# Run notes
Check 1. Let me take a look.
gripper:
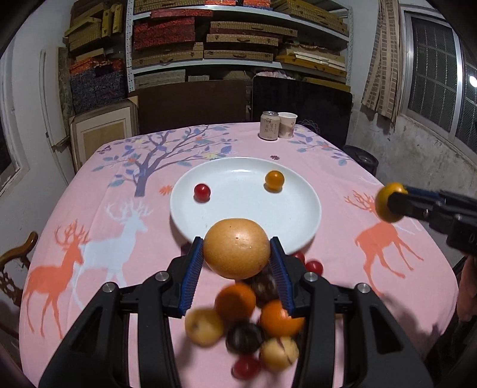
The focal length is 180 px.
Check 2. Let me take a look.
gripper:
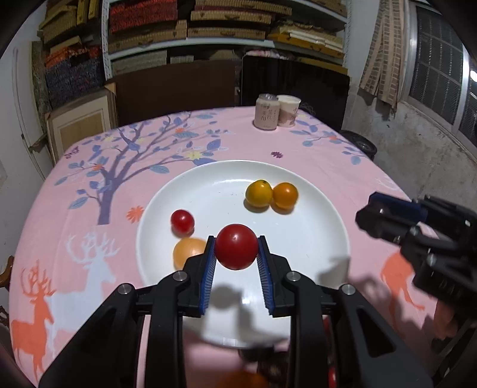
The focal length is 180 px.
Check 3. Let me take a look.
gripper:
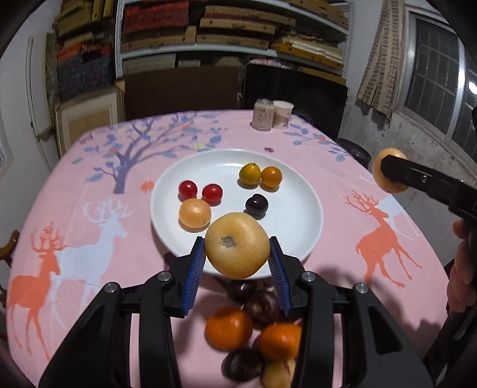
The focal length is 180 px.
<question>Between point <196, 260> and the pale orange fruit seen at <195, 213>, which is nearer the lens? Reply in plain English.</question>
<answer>That's point <196, 260>.</answer>
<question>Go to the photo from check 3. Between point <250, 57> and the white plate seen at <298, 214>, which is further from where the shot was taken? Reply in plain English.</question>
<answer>Probably point <250, 57>.</answer>
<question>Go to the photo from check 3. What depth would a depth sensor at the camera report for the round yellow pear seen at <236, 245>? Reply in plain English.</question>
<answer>Close to 107 mm.</answer>
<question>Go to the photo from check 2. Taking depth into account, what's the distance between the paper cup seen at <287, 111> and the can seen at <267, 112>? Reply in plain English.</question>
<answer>Just about 67 mm.</answer>
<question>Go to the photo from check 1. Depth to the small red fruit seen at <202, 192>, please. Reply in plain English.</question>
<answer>The camera is 316 mm from the small red fruit seen at <202, 192>.</answer>
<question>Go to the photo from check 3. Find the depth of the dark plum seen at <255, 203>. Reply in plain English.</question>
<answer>It's 261 mm away.</answer>
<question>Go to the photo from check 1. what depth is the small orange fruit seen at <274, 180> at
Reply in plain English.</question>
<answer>346 mm from the camera.</answer>
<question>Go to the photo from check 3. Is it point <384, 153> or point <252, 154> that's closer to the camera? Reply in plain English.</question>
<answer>Should be point <384, 153>.</answer>
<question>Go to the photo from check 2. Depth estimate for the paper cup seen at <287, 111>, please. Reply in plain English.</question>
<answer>About 456 mm.</answer>
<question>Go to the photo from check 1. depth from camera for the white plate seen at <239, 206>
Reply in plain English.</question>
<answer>Estimated at 324 mm.</answer>
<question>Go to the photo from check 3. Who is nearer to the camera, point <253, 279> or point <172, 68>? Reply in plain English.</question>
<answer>Point <253, 279>, by the look of it.</answer>
